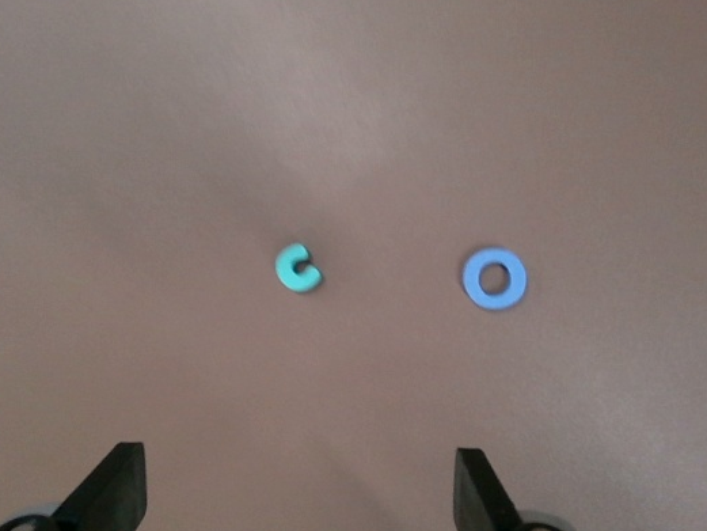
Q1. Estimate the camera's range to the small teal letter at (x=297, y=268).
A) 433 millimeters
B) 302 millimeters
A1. B

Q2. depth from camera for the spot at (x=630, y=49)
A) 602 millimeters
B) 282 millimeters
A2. B

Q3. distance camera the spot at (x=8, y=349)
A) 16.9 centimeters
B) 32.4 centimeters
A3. B

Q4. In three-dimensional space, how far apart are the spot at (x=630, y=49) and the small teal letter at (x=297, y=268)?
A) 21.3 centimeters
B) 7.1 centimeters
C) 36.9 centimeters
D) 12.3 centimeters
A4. A

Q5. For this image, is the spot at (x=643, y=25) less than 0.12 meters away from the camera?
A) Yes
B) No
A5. B

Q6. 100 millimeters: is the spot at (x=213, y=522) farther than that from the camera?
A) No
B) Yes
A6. B

